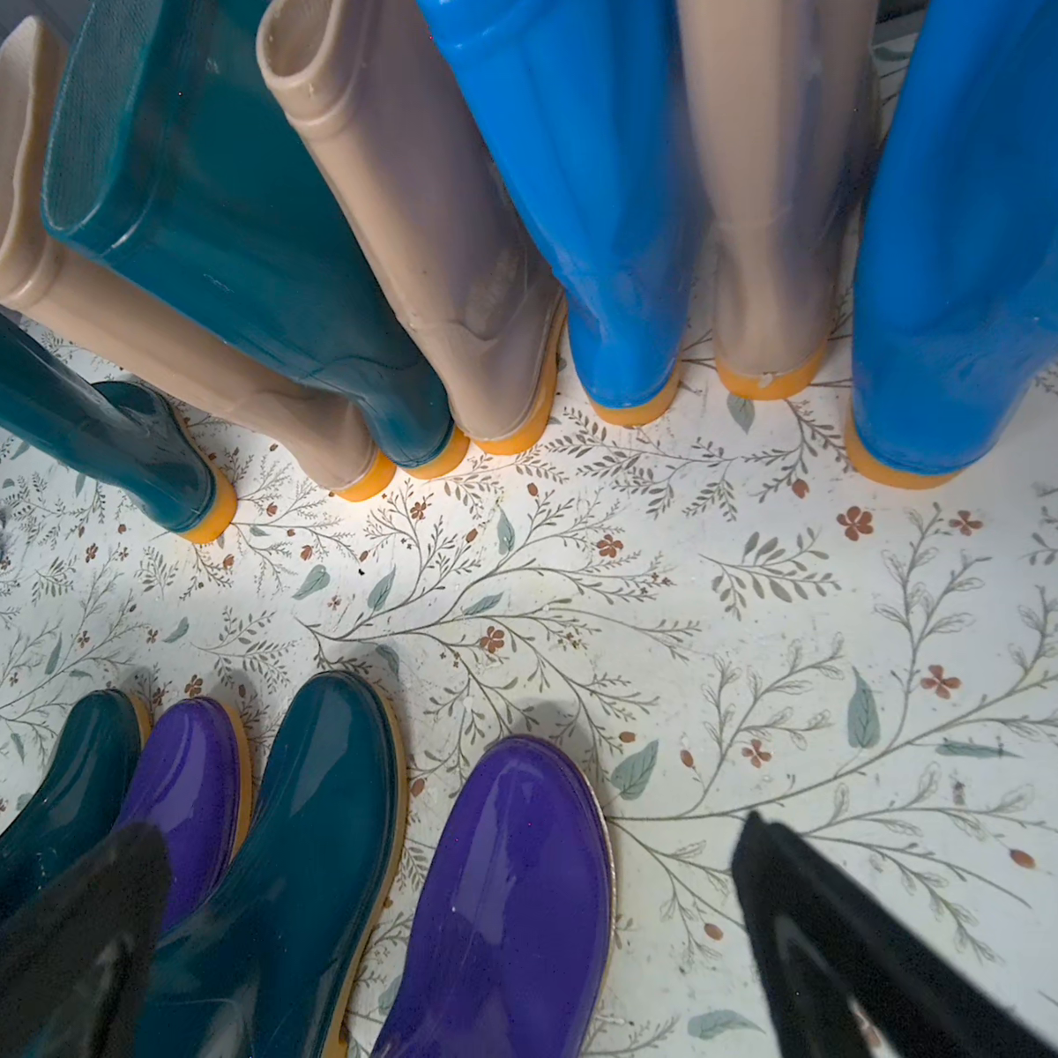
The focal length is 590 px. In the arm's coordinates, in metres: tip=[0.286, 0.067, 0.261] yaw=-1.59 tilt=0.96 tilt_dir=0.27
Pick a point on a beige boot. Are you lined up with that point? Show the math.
Beige boot: at (13, 262)
Going straight down, the gripper lands at: (650, 832)
Gap right in the picture ≈ -0.170 m
Gap up in the picture ≈ 0.175 m
Picture right, in the arm's axes = (cos(yaw), sin(yaw)) = (cos(-1.59), sin(-1.59)) = (-0.019, -1.000)
Picture up, in the arm's axes = (-sin(yaw), cos(yaw)) = (1.000, -0.019)
Move = gap right * picture right + gap up * picture up = -0.170 * (-0.019, -1.000) + 0.175 * (1.000, -0.019) = (0.178, 0.167) m
Goal = tip + move = (0.286, 0.067) + (0.178, 0.167) = (0.464, 0.234) m
Length of the move = sqrt(0.178^2 + 0.167^2) = 0.244 m
Lined up (within 0.02 m)? 0.244 >= 0.02, so no
